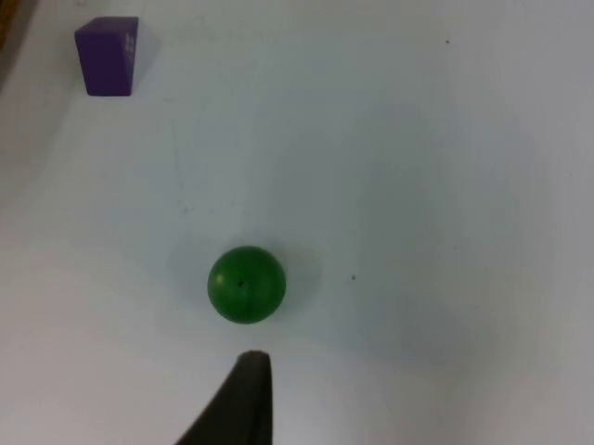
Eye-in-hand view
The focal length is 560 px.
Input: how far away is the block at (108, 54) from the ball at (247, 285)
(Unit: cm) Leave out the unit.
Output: 17.7
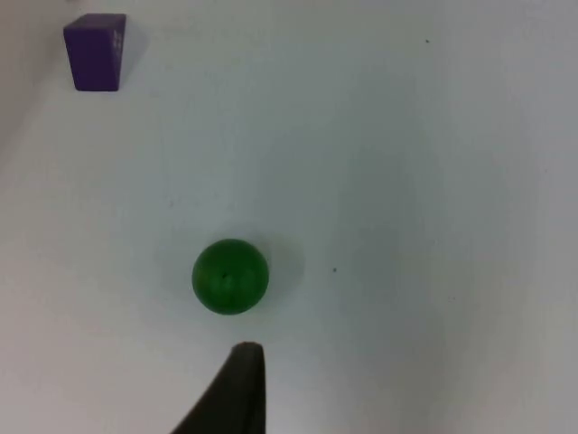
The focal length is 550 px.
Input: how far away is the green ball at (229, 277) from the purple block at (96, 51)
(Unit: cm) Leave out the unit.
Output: 17.6
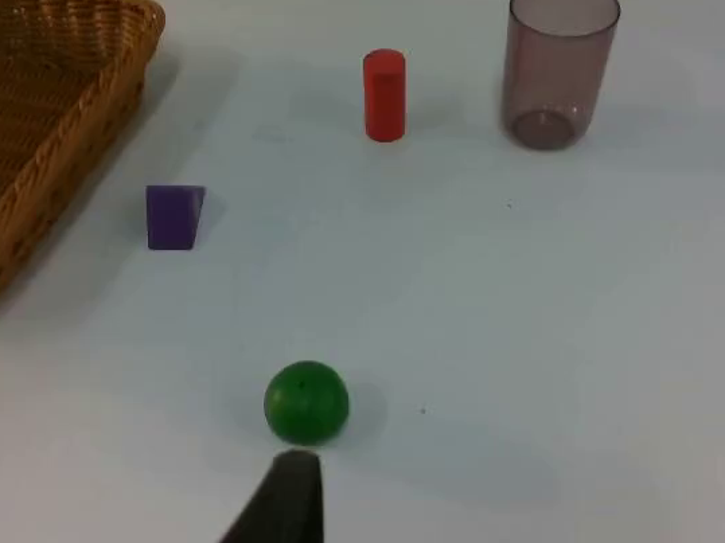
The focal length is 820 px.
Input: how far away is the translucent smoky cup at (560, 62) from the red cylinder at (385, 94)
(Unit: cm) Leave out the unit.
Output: 11.6
